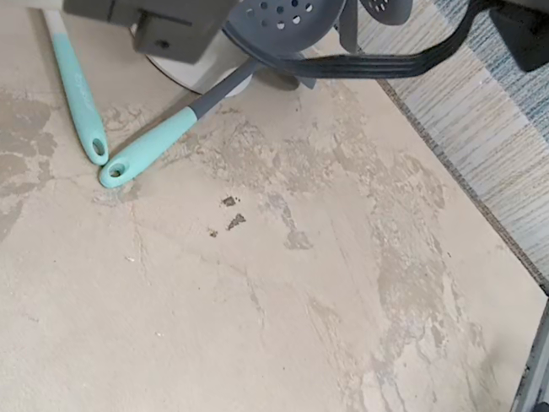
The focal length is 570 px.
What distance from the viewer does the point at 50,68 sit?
16.92 inches

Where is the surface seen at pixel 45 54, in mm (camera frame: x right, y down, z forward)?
(-178, -110, 433)

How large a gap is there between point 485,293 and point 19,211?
48.7cm

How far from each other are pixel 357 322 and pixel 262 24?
0.802 ft

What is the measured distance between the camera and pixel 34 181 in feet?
1.231

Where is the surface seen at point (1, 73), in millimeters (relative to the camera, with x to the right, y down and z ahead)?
(-198, -89, 401)

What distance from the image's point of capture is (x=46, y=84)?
0.421m

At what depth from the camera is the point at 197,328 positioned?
0.394 metres

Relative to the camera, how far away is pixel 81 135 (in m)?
0.409

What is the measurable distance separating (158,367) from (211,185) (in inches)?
6.25

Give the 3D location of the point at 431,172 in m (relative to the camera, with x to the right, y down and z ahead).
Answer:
(0.189, -0.039, 0.700)

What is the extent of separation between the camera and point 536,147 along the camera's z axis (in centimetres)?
70.6

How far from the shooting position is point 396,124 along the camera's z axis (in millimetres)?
708

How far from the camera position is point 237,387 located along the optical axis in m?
0.390

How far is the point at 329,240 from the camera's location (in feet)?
1.721
